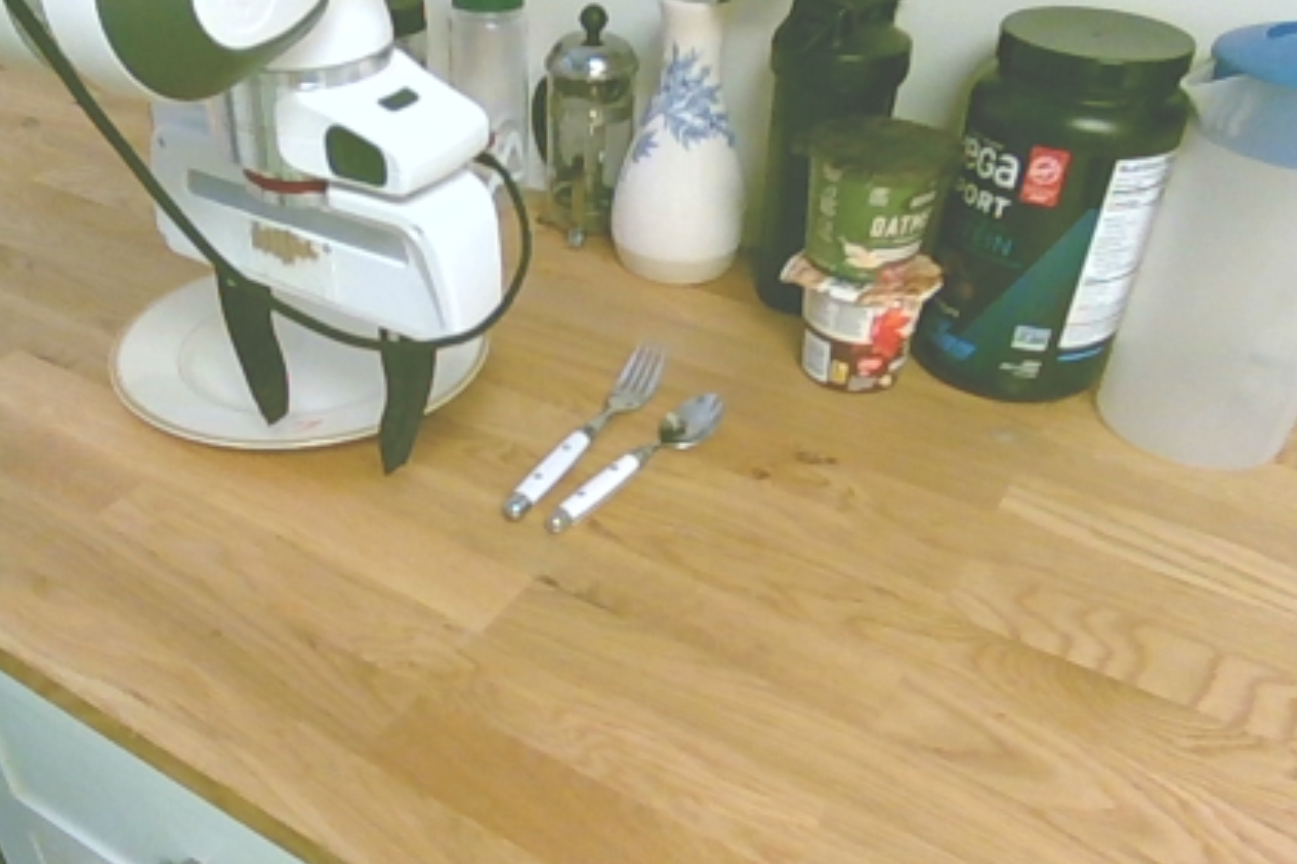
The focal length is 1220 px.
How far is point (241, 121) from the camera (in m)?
0.53
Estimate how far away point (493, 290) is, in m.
0.57
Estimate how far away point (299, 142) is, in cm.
52.4
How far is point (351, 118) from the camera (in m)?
0.51
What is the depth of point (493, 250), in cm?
55.9
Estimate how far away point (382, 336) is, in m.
0.60
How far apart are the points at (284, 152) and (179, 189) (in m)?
0.11
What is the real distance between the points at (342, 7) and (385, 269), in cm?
11.4
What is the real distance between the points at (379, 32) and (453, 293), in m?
0.12
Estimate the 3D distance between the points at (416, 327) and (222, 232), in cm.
11.6
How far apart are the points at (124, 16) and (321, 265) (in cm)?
18.9
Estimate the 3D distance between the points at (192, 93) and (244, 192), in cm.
15.2
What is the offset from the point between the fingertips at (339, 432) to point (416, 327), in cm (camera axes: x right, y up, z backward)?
5.0, 4.4, 9.2
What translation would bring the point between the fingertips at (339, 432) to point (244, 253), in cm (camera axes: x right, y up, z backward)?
-3.9, 8.6, 6.6
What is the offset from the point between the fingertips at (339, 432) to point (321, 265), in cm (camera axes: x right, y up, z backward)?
0.4, 7.4, 9.2
